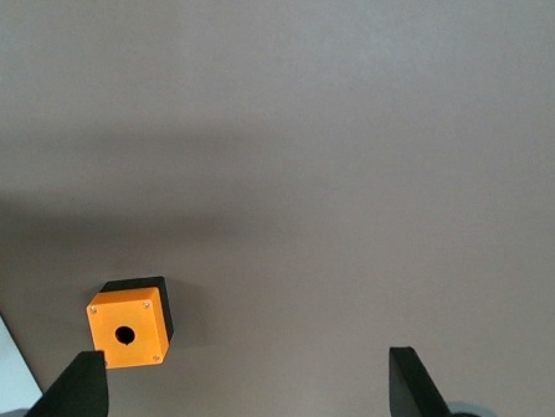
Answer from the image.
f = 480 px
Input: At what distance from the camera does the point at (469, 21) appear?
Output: about 50.0cm
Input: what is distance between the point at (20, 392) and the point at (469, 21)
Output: about 66.6cm
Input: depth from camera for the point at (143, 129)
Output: about 53.2cm
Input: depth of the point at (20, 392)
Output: about 58.1cm
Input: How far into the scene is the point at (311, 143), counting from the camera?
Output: about 53.7cm
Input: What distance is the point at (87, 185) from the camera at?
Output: about 54.9cm
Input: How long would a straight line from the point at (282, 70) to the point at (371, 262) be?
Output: about 24.8cm
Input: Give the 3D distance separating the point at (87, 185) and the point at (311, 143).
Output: about 26.0cm
